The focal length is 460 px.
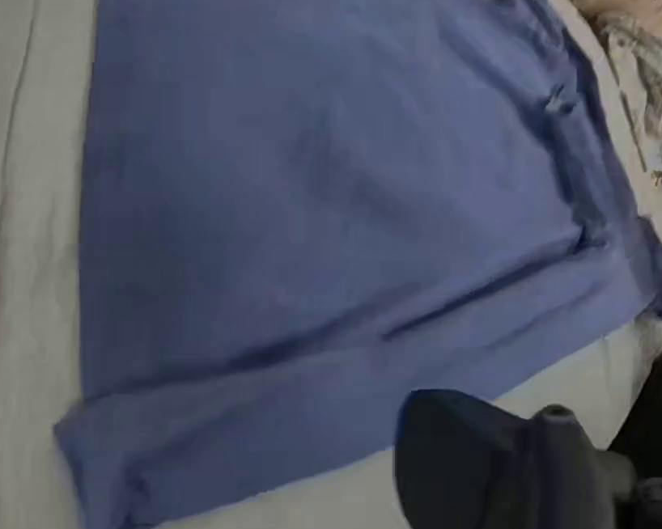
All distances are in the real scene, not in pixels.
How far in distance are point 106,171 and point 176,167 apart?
0.037m

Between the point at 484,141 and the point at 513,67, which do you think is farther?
the point at 513,67

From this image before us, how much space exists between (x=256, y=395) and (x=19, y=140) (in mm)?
172

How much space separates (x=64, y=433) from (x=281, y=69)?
0.248 meters

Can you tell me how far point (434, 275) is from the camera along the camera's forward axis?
29.5cm

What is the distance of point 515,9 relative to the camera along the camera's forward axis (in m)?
0.507

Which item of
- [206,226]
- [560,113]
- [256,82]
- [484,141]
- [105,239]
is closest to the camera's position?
[105,239]

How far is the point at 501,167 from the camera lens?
0.380 m

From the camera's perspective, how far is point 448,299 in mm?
298

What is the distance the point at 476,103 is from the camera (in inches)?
15.51

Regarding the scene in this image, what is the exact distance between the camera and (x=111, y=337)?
18.6 centimetres

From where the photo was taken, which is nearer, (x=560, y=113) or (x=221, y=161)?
(x=221, y=161)

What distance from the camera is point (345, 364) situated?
0.795 feet

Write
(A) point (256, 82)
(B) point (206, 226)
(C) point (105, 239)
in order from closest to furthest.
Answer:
(C) point (105, 239)
(B) point (206, 226)
(A) point (256, 82)

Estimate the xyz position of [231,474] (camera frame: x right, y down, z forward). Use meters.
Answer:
(-0.039, 0.097, 0.196)

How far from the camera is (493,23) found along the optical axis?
0.476 metres

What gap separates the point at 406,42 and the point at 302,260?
23.6 cm

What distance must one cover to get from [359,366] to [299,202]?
0.096 m

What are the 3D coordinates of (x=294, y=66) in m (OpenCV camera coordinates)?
(-0.019, -0.131, 0.289)

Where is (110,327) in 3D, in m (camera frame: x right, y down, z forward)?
(-0.095, 0.031, 0.187)

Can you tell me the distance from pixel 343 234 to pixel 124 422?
156mm

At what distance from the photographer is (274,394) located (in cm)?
21.7

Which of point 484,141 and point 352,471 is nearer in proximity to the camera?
point 352,471
